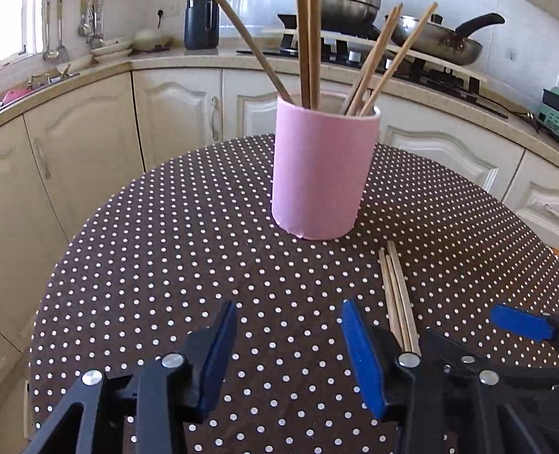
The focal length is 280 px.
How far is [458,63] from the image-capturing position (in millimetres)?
575

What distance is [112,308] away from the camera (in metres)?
0.169

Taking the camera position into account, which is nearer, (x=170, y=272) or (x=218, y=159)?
(x=170, y=272)

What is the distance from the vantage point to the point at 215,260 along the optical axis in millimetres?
214

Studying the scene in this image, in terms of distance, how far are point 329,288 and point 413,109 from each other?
53.8 centimetres

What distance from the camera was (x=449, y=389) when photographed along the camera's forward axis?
0.061 metres

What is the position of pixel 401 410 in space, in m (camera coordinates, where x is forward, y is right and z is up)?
(0.058, 0.032, -0.049)

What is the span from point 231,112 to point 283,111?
633 millimetres

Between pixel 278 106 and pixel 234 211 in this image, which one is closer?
pixel 278 106

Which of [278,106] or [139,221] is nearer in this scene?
[278,106]

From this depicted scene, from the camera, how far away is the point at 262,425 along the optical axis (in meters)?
0.123

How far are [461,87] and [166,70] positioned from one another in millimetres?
930

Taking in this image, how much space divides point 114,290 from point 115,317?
25 mm

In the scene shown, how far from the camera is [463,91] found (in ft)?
2.099

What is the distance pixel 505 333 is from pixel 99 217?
392 mm

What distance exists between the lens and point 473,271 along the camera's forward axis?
0.219 metres

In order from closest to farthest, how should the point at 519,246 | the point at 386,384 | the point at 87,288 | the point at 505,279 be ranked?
the point at 386,384
the point at 87,288
the point at 505,279
the point at 519,246

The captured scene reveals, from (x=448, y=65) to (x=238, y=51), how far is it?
0.578 m

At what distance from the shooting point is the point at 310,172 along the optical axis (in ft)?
0.657

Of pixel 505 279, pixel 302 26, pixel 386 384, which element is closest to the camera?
pixel 386 384

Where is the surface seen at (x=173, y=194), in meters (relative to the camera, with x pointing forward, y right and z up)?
(0.281, -0.112, 0.035)

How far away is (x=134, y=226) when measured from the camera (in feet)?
0.778

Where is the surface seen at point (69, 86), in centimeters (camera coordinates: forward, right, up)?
(58.8, -63.7, 42.7)
